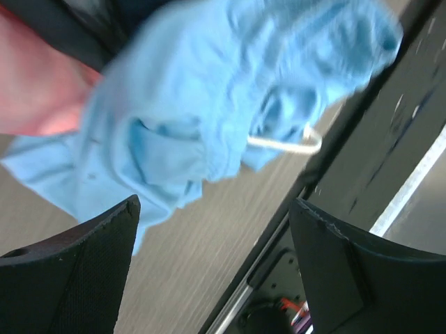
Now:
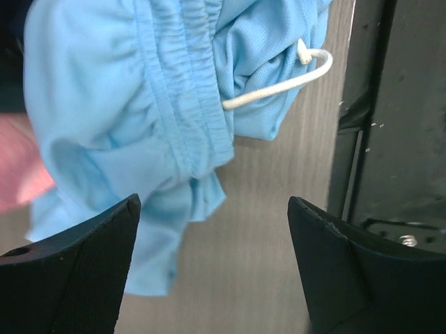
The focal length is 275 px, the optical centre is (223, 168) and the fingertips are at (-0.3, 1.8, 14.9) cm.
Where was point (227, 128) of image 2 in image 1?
[241, 154]
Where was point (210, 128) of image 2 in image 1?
[232, 149]
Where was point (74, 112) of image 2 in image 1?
[163, 103]
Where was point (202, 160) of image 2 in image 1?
[219, 170]
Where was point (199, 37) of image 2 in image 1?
[258, 91]
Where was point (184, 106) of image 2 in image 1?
[224, 128]
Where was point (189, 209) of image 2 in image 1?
[181, 197]
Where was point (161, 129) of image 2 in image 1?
[204, 138]
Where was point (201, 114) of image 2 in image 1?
[231, 138]
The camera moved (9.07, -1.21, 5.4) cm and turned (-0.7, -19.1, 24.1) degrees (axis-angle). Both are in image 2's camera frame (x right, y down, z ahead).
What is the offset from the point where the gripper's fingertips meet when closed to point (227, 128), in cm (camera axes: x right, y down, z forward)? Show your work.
Match in image 1: (241, 154)
Lens distortion: small
With the camera's turn undone = (241, 154) rotated by (0.7, 19.1, -24.1) degrees = (327, 123)
Shift in x = 327 - 227 = 100 px
Pixels from centre = 327 - 223 = 104 px
Depth = (focal length * move right - pixels from centre * move ahead) / shift = (275 * 9.07 - 104 * 5.4) / 100 = (2494.25 - 561.6) / 100 = 1932.65 / 100 = 19.3 cm
Right of the camera = (x - centre x) * depth / focal length = (227 - 223) * 19.3 / 275 = 0.3 cm
Down from the camera = (y - centre y) * depth / focal length = (128 - 168) * 19.3 / 275 = -2.8 cm
Offset = (right, down, depth) - fingertips = (0.3, -2.8, 19.3) - (-0.3, 1.8, 14.9) = (0.6, -4.6, 4.4) cm
Would closing now pinch that exact spot? no
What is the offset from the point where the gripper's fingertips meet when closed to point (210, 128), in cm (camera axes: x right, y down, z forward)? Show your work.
Match in image 1: (232, 149)
Lens distortion: small
With the camera's turn undone = (232, 149) rotated by (0.7, 19.1, -24.1) degrees = (315, 122)
Shift in x = 315 - 210 = 105 px
Pixels from centre = 315 - 223 = 92 px
Depth = (focal length * move right - pixels from centre * move ahead) / shift = (275 * 9.07 - 92 * 5.4) / 105 = (2494.25 - 496.8) / 105 = 1997.45 / 105 = 19.0 cm
Right of the camera = (x - centre x) * depth / focal length = (210 - 223) * 19.0 / 275 = -0.9 cm
Down from the camera = (y - centre y) * depth / focal length = (128 - 168) * 19.0 / 275 = -2.8 cm
Offset = (right, down, depth) - fingertips = (-0.9, -2.8, 19.0) - (-0.3, 1.8, 14.9) = (-0.6, -4.6, 4.1) cm
Would closing now pinch that exact spot? no
